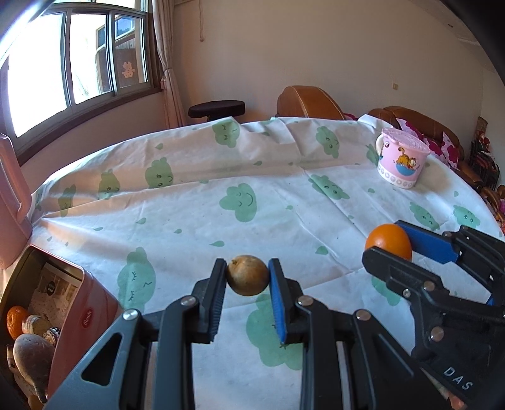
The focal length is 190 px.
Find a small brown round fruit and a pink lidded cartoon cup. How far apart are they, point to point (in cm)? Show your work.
Small brown round fruit: pixel (248, 275), depth ≈ 10.1 cm
Pink lidded cartoon cup: pixel (401, 161), depth ≈ 22.9 cm
Gap in the image plane ≈ 27.8 cm
Depth gap = 22.9 - 10.1 = 12.8 cm
Straight-line distance = sqrt(gap in the image plane^2 + depth gap^2) = sqrt(27.8^2 + 12.8^2) = 30.6 cm
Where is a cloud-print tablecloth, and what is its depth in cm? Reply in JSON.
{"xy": [196, 214], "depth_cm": 21.5}
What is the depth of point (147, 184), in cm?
25.5
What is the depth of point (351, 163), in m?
0.302
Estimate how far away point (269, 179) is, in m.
0.261
